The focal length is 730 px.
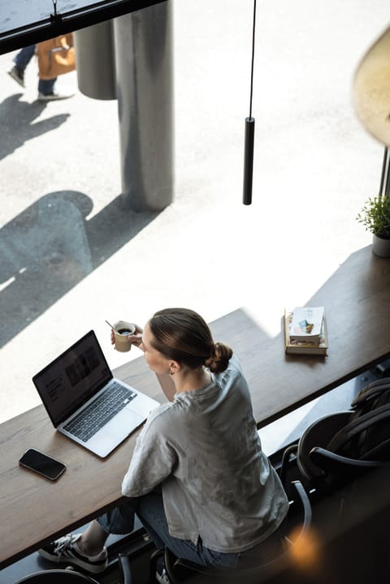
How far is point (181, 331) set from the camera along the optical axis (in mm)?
2127

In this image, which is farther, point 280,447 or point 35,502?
point 280,447

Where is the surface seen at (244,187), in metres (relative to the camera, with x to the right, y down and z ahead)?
(0.18, -0.39, 2.69)

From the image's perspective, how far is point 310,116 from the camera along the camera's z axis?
4203 mm

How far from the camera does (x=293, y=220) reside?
14.0ft

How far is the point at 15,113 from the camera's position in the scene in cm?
332

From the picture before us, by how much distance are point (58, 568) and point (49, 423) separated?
685 mm

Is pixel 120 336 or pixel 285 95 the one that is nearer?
pixel 120 336

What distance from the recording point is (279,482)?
7.68ft

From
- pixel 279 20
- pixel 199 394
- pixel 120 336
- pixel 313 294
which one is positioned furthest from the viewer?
pixel 279 20

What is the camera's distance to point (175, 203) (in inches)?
161

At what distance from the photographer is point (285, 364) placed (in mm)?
2791

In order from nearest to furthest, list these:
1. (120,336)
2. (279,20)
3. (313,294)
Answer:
(120,336), (313,294), (279,20)

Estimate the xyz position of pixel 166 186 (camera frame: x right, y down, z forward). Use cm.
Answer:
(-16, -59, 406)

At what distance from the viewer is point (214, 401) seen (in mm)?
2121

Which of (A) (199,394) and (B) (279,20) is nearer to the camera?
(A) (199,394)

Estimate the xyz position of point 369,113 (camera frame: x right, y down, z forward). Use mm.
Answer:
(238, -243, 995)

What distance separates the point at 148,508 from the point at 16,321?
5.19 feet

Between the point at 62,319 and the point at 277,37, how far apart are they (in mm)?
1838

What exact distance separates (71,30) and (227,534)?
1.50 metres

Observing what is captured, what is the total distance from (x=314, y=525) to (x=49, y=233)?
3.25 m

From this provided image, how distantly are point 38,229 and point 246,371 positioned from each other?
152 cm

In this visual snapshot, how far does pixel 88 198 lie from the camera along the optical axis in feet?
12.5
